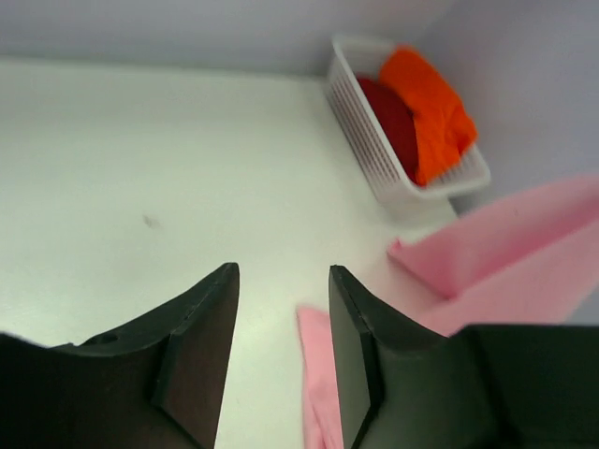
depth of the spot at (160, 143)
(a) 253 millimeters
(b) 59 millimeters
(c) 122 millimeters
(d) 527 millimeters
(d)

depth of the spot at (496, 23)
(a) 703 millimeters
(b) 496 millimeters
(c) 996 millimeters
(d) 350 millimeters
(a)

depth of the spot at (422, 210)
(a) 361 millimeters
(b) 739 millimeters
(b)

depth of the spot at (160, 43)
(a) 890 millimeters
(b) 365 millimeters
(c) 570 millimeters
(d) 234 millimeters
(c)

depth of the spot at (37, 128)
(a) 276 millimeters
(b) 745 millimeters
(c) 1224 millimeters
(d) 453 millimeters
(d)

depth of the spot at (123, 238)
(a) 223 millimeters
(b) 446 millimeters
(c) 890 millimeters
(b)

